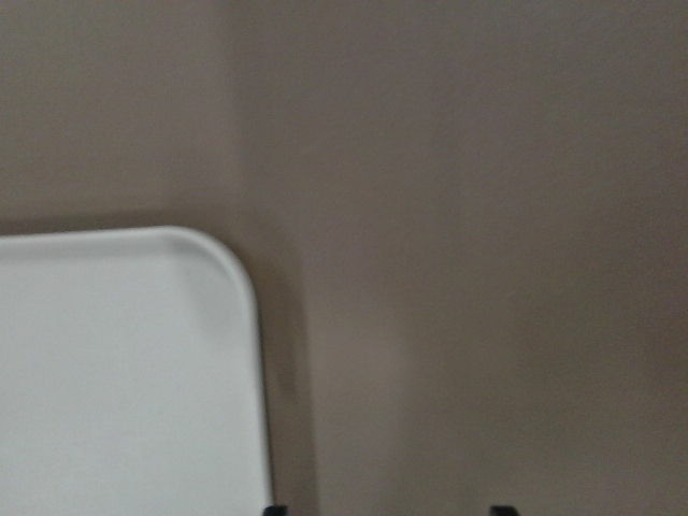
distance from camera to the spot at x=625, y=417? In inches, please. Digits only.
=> 7
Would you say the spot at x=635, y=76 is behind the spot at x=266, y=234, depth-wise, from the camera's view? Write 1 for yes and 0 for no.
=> 0
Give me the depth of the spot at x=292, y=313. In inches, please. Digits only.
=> 8
